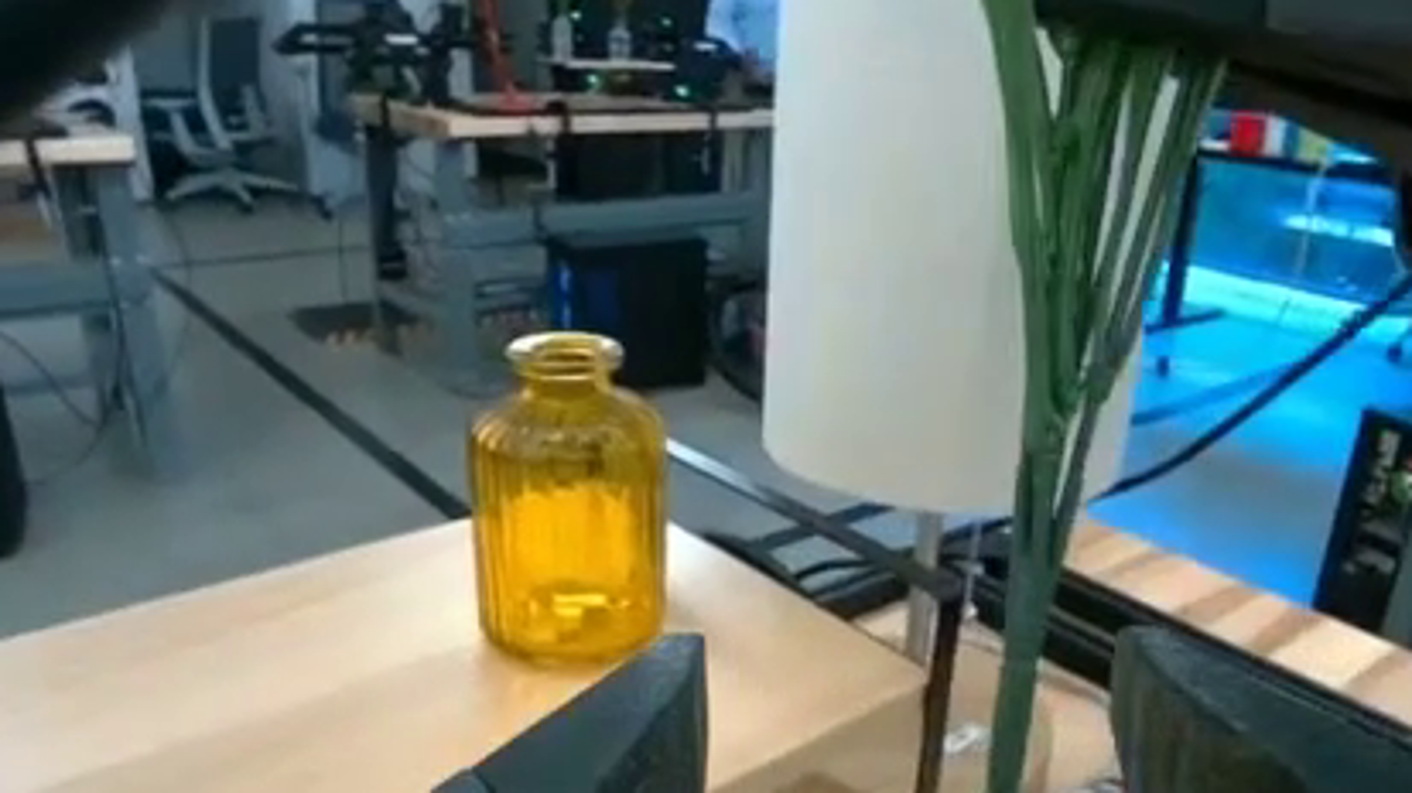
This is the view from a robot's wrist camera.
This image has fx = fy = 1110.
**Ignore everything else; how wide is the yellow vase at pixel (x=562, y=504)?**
5.7 centimetres

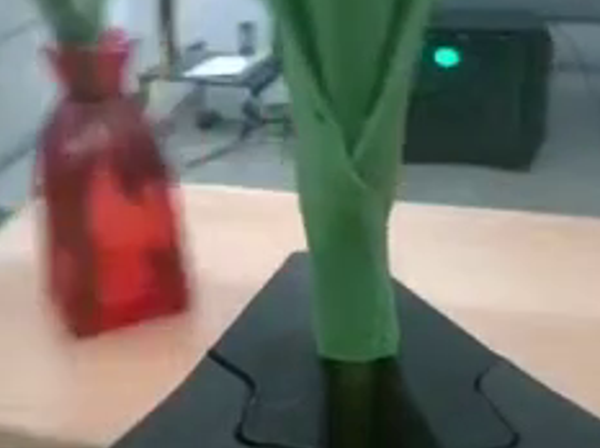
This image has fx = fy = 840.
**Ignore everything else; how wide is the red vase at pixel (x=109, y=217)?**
4.9 centimetres

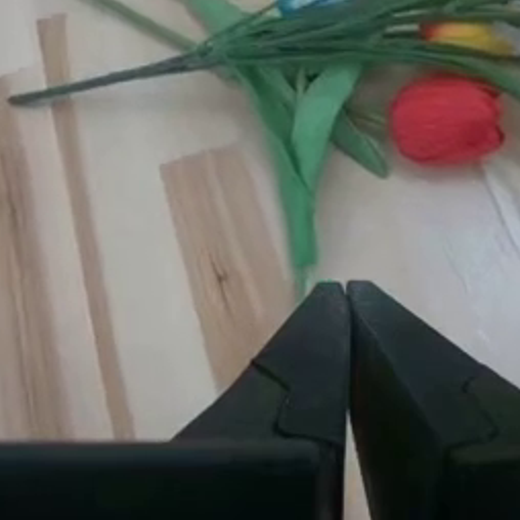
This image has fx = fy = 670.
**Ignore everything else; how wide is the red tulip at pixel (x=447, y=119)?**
4.4 centimetres

